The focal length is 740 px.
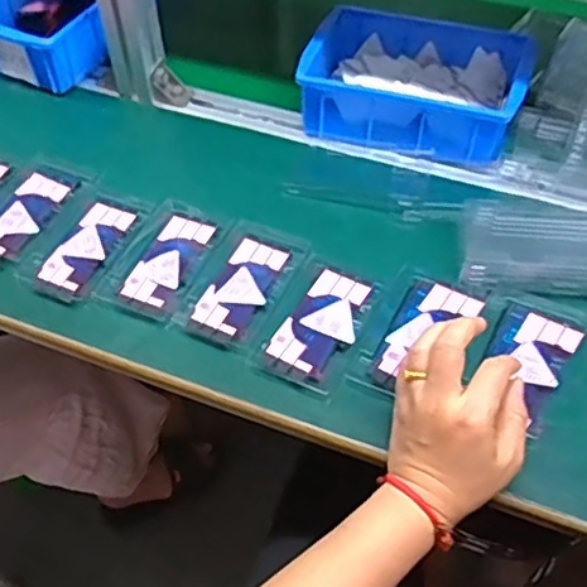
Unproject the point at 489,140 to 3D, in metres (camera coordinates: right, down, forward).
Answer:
(0.173, -0.133, 0.698)

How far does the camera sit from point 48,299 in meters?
0.62

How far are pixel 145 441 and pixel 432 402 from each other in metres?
0.76

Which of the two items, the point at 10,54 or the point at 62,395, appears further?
the point at 62,395

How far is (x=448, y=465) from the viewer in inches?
18.74

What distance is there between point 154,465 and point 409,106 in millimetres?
811

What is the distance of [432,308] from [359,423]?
121 millimetres

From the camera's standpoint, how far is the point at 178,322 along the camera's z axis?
60.4 cm

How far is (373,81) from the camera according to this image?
30.38 inches

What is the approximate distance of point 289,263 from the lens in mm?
644

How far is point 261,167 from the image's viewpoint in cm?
73.4

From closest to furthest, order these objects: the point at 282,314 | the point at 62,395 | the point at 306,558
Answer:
the point at 306,558 → the point at 282,314 → the point at 62,395

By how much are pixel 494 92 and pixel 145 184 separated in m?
0.35

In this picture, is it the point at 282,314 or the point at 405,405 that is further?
the point at 282,314

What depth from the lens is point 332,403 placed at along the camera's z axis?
56.1 centimetres

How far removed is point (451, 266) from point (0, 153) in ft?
1.50

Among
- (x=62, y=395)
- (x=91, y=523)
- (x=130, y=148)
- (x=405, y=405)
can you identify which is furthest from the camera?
(x=91, y=523)

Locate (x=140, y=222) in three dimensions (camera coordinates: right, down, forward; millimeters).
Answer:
(-139, -63, 679)

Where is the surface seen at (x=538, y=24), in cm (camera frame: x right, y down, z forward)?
(26.6, -28.9, 87.8)

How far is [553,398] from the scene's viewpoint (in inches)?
22.04

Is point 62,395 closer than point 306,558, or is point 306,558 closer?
point 306,558

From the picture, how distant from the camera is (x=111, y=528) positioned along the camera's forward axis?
3.945 ft

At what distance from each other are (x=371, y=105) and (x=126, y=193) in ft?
0.79
